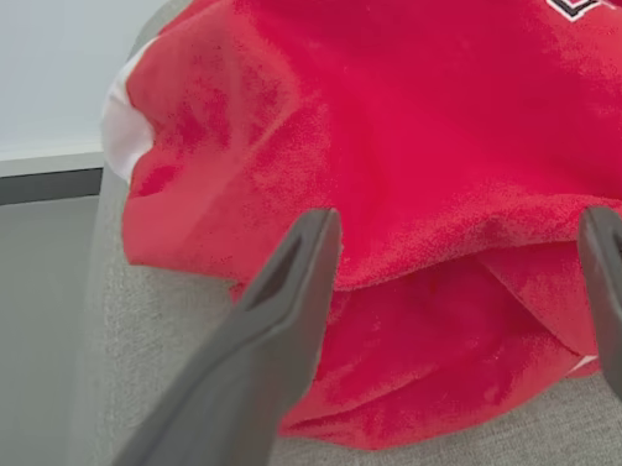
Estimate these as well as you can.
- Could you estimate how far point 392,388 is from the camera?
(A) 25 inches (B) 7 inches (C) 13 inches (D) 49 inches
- B
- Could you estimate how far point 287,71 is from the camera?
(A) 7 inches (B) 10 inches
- A
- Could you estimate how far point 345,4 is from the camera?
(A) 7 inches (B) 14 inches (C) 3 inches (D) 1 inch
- A
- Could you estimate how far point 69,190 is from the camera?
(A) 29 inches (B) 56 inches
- A
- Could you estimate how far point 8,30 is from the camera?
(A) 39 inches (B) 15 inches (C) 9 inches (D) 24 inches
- D
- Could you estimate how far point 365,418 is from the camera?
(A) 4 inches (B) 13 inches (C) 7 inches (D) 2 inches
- C
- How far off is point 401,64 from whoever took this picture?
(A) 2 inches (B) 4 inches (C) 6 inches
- C
